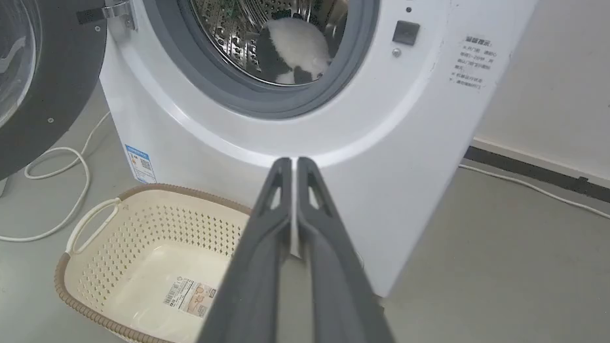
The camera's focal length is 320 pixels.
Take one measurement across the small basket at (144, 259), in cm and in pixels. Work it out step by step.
True size ~ 25.1 cm
Edges: (113, 333), (176, 186)
Size in the image = sqrt((176 - 113)**2 + (333 - 186)**2) = 160 px
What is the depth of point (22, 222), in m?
0.698
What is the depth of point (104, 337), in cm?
52.8
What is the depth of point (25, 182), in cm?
79.2
